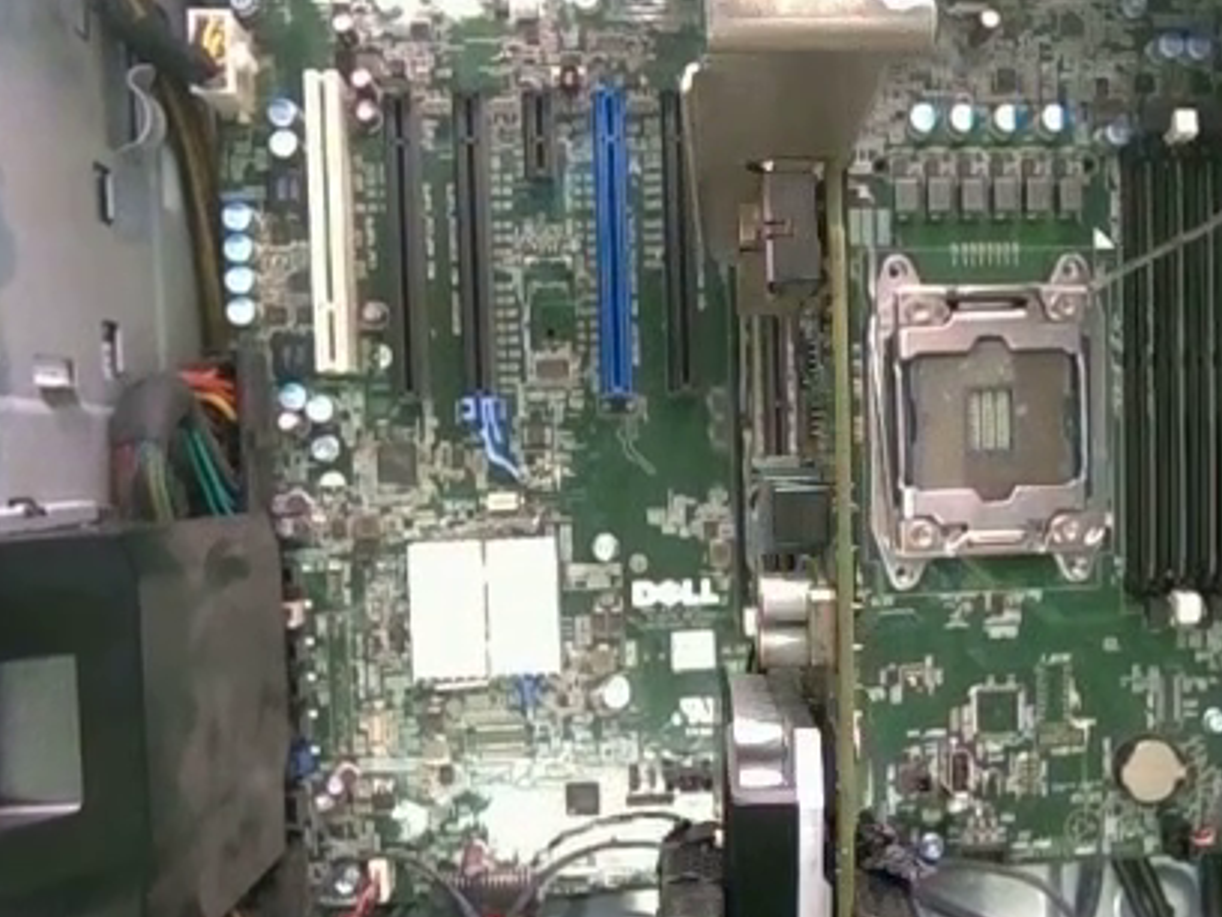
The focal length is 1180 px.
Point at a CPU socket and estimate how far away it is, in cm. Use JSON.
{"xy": [983, 373], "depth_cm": 36.7}
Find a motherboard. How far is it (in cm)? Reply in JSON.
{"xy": [552, 454], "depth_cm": 36.0}
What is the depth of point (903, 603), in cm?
37.2
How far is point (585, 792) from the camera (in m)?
0.36
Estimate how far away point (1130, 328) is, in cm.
37.1
